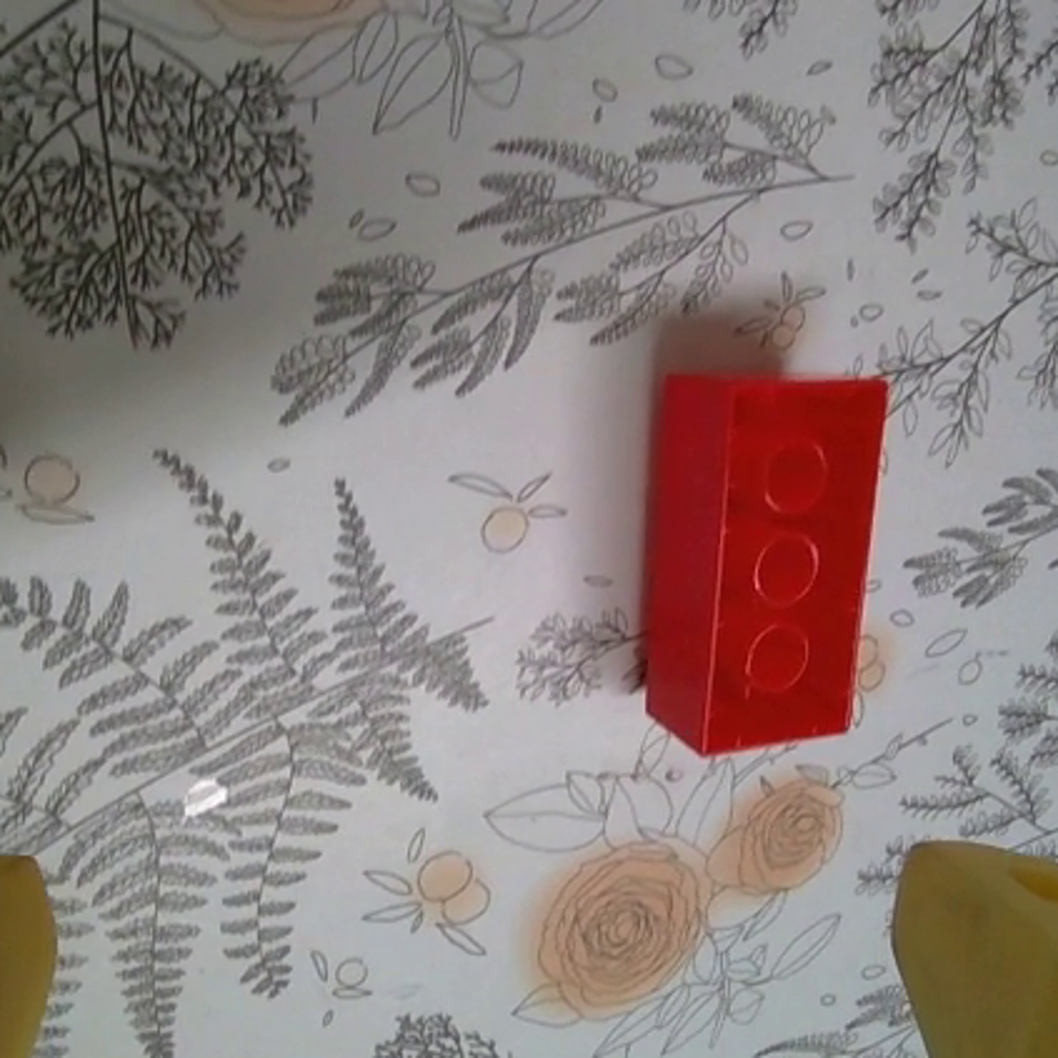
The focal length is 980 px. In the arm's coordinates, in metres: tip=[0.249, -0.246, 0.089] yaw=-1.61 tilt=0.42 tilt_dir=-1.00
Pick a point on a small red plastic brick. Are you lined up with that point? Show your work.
Small red plastic brick: at (764, 486)
Spot straight below the gripper: (311, 655)
Error right in the image ≈ 0.072 m
Error up in the image ≈ 0.027 m
Image right, in the arm's axes = (cos(yaw), sin(yaw)) = (cos(-1.61), sin(-1.61)) = (-0.039, -0.999)
Image up, in the arm's axes = (-sin(yaw), cos(yaw)) = (0.999, -0.039)
Move = error right * image right + error up * image up = 0.072 * (-0.039, -0.999) + 0.027 * (0.999, -0.039) = (0.024, -0.073) m
Target = tip + move = (0.249, -0.246) + (0.024, -0.073) = (0.273, -0.319) m
Length of the move = sqrt(0.024^2 + (-0.073)^2) = 0.077 m
Lined up (within 0.02 m)? 0.077 >= 0.02, so no
